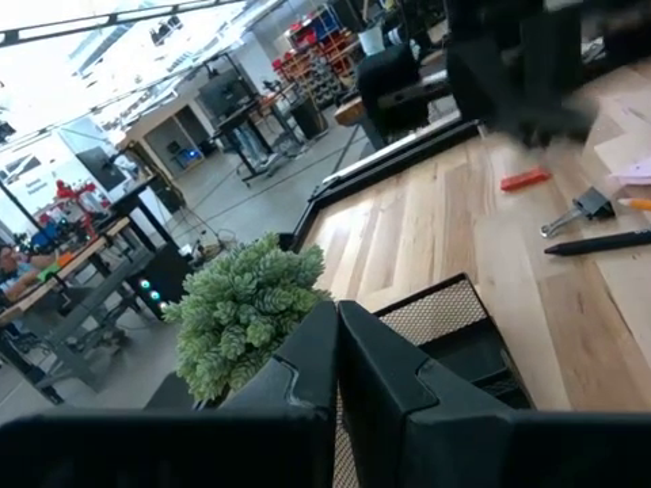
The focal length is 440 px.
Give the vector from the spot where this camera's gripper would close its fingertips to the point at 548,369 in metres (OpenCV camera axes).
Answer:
(0.136, 0.059, 0.173)

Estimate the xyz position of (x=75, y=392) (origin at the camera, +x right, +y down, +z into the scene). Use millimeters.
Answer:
(-2004, 1189, 3385)

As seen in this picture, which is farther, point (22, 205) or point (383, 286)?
point (22, 205)

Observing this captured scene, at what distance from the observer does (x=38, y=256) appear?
3.250 metres

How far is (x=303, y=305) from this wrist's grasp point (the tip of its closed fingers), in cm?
23.2

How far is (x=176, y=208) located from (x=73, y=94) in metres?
1.666

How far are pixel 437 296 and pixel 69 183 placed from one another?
4.085 metres

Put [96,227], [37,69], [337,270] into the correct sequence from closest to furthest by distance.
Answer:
[337,270] → [96,227] → [37,69]

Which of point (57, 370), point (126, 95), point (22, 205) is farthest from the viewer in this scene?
point (126, 95)

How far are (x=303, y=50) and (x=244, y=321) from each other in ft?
16.565

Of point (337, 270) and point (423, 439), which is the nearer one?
point (423, 439)

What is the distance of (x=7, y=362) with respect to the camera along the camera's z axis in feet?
10.381

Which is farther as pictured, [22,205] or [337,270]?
[22,205]

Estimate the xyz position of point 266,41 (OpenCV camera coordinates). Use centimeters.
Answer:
(-67.5, -230.2, 496.0)

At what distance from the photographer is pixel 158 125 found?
506.8cm

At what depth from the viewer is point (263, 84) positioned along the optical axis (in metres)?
5.080

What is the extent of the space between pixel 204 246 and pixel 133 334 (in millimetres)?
1059

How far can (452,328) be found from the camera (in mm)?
345

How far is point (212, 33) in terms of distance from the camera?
4.937 m

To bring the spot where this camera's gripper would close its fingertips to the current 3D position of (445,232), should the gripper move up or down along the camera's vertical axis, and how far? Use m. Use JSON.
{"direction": "up", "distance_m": 0.033}

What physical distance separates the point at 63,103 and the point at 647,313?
5.555m

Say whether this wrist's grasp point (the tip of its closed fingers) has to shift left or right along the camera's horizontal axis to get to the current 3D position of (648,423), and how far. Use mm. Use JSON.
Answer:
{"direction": "right", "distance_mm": 21}

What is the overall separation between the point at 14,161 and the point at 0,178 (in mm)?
243

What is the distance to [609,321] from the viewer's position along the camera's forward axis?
11.30 inches

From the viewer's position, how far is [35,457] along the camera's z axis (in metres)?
0.033

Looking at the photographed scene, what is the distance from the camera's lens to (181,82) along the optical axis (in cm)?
504.3

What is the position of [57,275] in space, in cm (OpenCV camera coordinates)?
(-185.7, 22.0, 293.4)
